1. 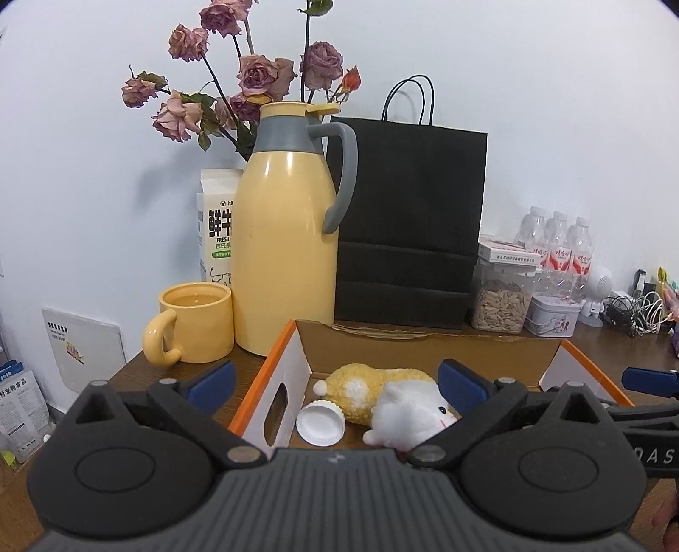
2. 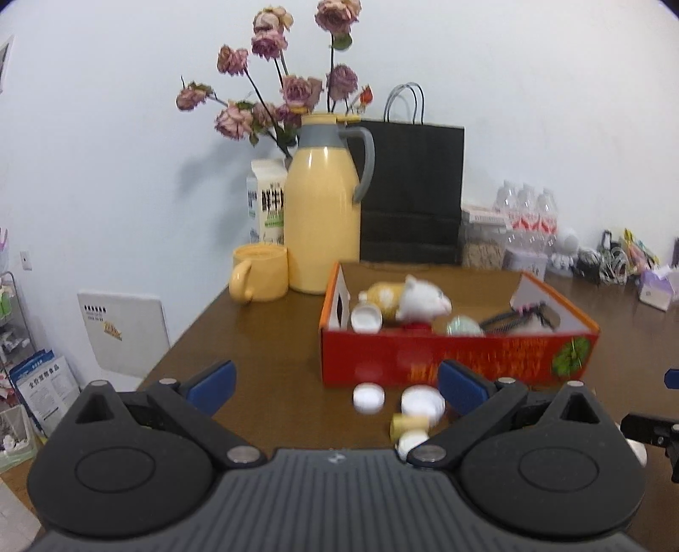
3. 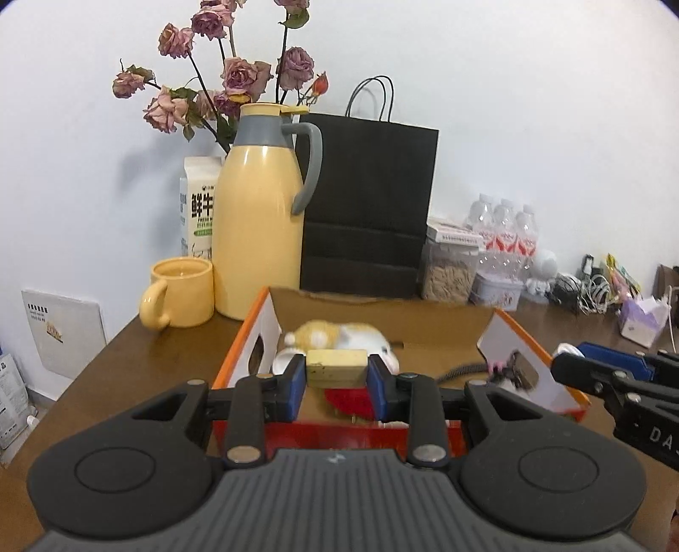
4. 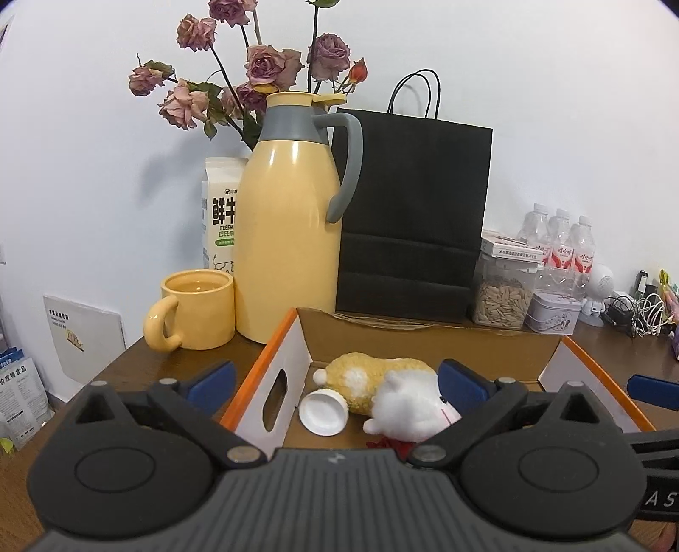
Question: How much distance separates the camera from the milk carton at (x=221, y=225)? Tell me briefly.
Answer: About 43.5 cm.

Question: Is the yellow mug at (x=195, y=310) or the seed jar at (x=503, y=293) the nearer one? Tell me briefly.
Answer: The yellow mug, I think.

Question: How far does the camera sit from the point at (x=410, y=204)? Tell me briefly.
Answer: Close to 47.1 cm.

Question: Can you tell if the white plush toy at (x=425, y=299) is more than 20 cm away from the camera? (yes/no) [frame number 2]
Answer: yes

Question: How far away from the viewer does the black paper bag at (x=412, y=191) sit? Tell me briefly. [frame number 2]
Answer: Around 63.3 cm.

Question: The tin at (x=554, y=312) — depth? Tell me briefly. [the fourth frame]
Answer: Looks like 46.7 cm.

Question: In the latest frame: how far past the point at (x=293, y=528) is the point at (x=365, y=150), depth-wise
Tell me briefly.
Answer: Roughly 42.1 cm farther from the camera.

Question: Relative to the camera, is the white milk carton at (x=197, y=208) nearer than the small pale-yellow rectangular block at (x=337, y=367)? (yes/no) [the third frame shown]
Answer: no

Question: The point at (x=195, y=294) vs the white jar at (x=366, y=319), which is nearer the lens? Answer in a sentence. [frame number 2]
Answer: The white jar at (x=366, y=319) is the nearer one.

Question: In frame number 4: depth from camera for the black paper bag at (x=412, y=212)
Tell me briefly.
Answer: About 47.4 cm from the camera.

